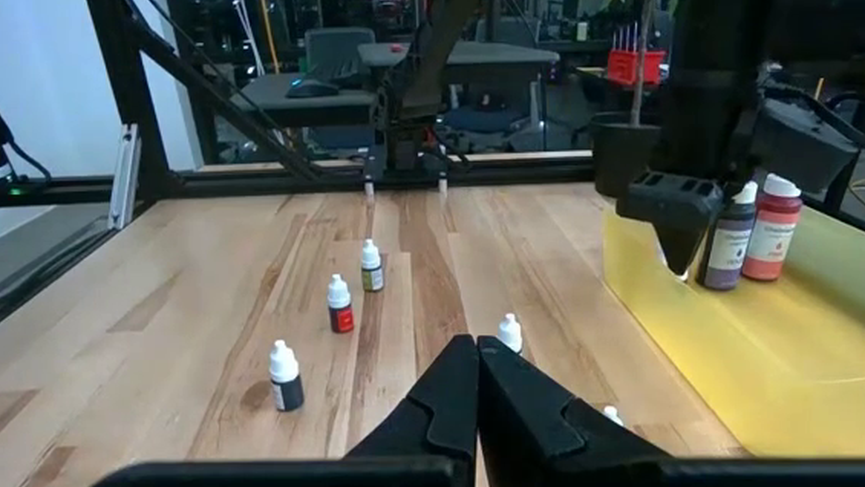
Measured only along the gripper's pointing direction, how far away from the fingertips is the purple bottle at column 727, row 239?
31.6 cm
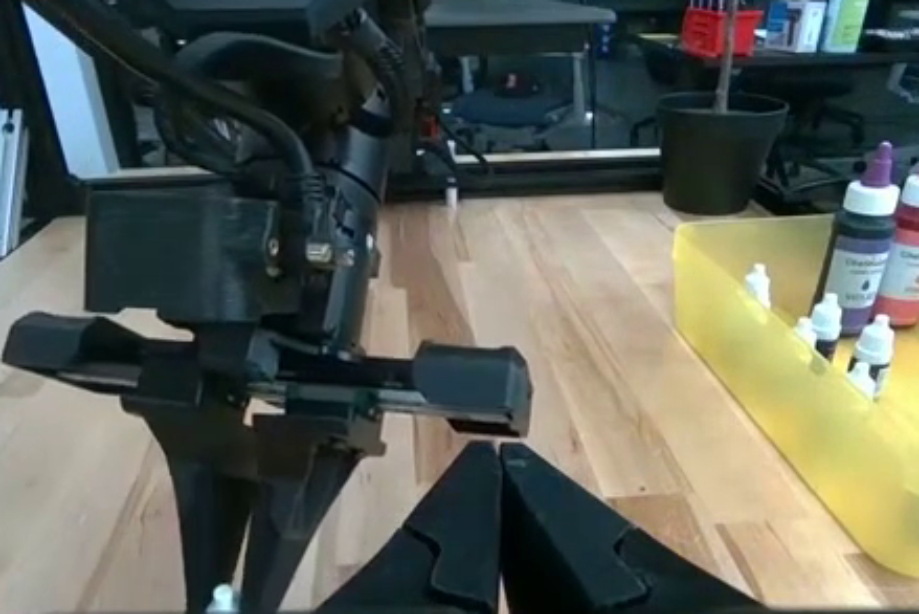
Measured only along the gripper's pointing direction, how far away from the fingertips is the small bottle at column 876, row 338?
25.0 cm
